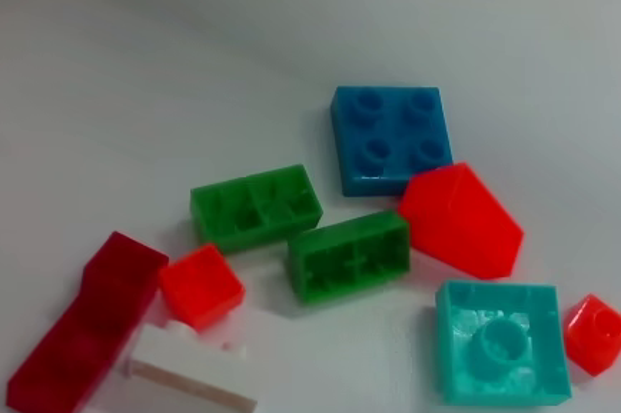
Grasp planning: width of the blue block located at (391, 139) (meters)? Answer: ~0.033 m
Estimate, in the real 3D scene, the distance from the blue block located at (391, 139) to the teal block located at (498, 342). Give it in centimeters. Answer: ~6.6 cm
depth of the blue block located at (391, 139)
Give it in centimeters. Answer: ~25.0 cm
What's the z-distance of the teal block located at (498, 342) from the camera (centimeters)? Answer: ~23.0 cm
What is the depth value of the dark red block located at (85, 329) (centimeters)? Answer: ~20.6 cm
